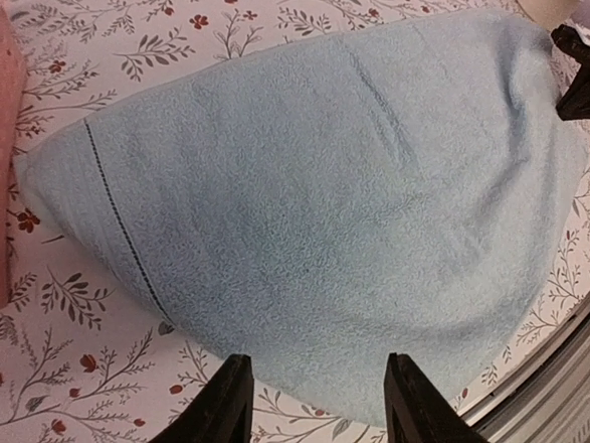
viewer distance to the towel at column 329, row 203 ... 242 mm
the towel at column 329, row 203 sideways correction ... 7 mm right
